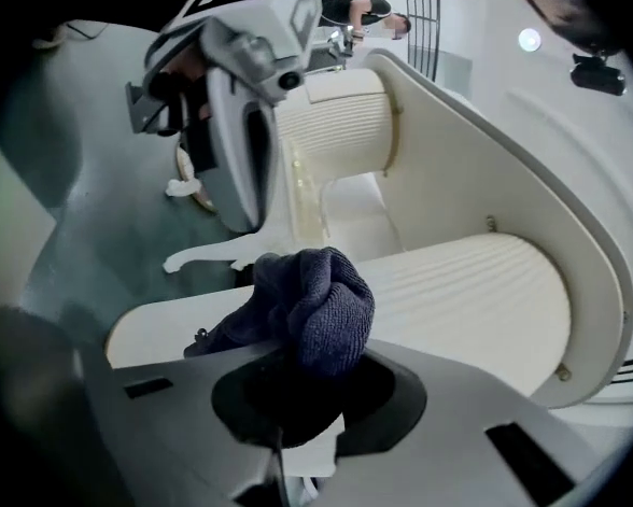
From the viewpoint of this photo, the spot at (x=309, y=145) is 43 centimetres away.
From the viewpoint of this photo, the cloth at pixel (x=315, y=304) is 8 centimetres away.
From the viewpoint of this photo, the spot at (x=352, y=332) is 7 centimetres away.
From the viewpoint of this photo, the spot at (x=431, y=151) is 31 centimetres away.
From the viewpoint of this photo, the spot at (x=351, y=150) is 45 centimetres away.
